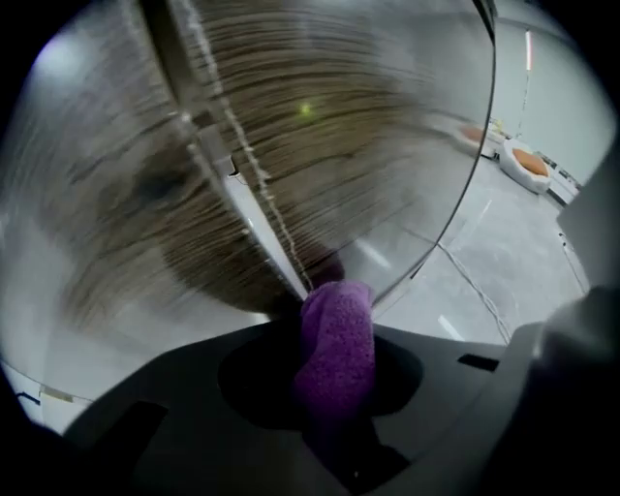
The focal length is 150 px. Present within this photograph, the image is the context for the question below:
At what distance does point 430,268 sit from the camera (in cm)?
51.4

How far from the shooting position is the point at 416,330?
0.40 metres

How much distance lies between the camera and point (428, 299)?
447 millimetres

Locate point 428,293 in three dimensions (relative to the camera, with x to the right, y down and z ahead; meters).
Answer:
(0.449, 0.179, 0.463)

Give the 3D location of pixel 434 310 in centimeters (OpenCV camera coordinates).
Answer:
(44.7, 23.4, 41.7)

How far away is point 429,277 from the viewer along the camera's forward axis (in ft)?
1.62

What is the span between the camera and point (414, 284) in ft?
1.63

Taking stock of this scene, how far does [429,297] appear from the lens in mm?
450

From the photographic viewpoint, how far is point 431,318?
15.94 inches

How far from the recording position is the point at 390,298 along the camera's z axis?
483 mm

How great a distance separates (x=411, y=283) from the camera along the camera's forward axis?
50.1 cm

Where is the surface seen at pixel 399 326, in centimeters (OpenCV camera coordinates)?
(30.1, 27.6, 42.2)
